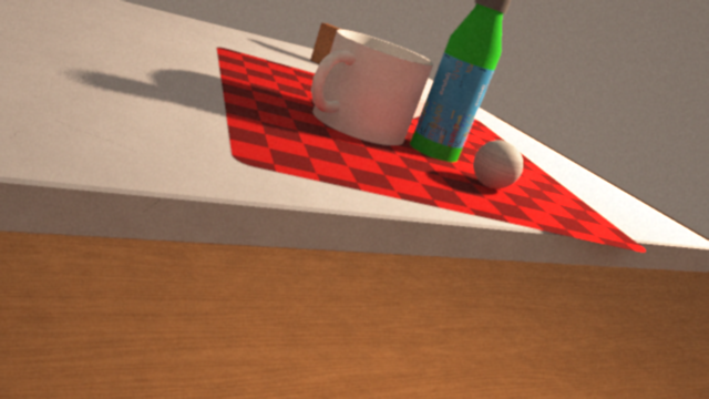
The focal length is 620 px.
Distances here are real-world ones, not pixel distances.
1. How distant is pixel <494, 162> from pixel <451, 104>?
73 millimeters.
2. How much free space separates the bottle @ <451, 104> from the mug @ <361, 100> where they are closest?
5 millimeters.
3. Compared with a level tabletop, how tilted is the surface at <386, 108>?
89°.
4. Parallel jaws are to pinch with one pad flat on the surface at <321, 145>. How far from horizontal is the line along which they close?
90°.
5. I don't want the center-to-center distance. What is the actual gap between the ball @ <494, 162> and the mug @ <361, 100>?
70 millimeters.
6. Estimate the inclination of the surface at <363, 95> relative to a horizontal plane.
89°.
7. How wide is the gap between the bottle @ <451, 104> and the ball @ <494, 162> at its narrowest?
29 millimeters.
